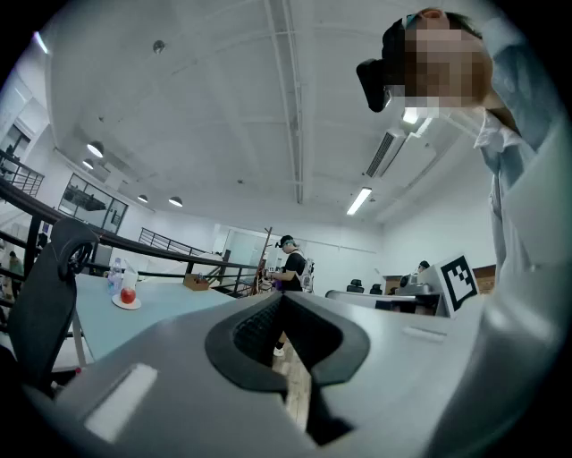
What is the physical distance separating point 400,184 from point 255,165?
3.42m

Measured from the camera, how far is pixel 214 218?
4.76m

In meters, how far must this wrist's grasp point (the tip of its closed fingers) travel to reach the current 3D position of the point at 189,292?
1.27

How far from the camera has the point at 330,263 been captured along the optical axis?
12.727ft

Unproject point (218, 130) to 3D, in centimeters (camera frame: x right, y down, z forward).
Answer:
(-146.6, -219.7, 256.3)

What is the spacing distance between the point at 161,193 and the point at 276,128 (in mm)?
6524

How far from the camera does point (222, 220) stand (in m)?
4.71

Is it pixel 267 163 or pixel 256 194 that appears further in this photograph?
pixel 256 194

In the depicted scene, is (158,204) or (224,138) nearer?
(224,138)

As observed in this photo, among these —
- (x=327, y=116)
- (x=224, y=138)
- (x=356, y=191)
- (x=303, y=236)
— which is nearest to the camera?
(x=327, y=116)

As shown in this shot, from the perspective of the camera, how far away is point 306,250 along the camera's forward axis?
13.423 feet

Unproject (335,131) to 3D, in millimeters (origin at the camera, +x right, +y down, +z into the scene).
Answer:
(955, -1692, 2039)

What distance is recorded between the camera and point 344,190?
351.1cm

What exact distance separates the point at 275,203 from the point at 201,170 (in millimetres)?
2880

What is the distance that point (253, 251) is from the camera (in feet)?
18.80

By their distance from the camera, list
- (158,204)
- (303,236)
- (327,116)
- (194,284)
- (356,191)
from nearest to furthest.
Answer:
(194,284)
(327,116)
(356,191)
(303,236)
(158,204)

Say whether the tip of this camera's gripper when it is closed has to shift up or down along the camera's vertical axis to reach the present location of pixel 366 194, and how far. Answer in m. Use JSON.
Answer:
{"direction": "up", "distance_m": 0.684}

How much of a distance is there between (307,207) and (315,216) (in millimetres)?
412

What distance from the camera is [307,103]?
5.404 feet

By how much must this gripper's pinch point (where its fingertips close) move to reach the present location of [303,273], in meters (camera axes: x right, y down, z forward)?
(0.260, 0.554, 1.534)

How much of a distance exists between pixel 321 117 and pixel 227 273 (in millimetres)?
5051

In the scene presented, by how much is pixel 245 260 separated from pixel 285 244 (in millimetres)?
4268

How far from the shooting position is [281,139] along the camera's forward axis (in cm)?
255.8

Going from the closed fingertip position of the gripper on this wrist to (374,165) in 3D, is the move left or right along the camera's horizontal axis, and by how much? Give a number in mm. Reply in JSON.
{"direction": "right", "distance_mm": 1414}

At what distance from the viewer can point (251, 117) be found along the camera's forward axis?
7.172 feet

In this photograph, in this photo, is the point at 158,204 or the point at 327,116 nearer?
the point at 327,116

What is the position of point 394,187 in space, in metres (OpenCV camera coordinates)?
(2.633, -0.893, 2.572)
